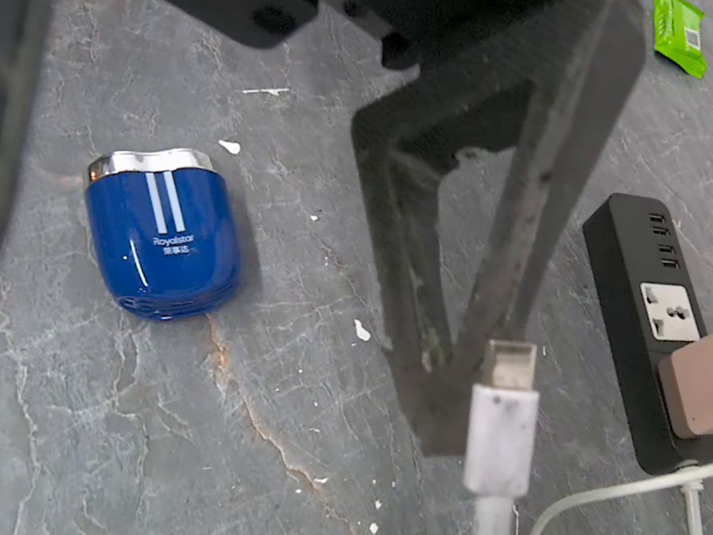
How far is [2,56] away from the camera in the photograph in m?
0.05

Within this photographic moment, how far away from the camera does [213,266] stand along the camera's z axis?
27.3 cm

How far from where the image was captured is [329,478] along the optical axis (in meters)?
0.26

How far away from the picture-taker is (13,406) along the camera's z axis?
257 millimetres

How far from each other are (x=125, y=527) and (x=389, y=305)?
0.585 feet

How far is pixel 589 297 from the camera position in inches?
13.51

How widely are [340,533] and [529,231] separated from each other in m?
0.20

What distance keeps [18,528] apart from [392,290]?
19.4 centimetres

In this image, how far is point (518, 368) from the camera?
9.0cm

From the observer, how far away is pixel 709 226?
1.308 feet

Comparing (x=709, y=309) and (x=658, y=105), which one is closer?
(x=709, y=309)

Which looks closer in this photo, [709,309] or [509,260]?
[509,260]

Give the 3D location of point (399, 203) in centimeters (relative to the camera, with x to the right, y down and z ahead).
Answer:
(1.0, -1.2, 12.4)

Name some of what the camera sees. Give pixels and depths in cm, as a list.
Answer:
- pink adapter (711,394): 25.1 cm
- electric shaver (162,232): 26.9 cm
- black power strip (624,264): 32.3 cm

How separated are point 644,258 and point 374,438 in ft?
0.62

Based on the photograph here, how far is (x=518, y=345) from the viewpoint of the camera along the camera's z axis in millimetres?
92

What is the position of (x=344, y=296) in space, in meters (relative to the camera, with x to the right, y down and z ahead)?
(-0.003, 0.014, 0.308)

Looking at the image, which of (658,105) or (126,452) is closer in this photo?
(126,452)
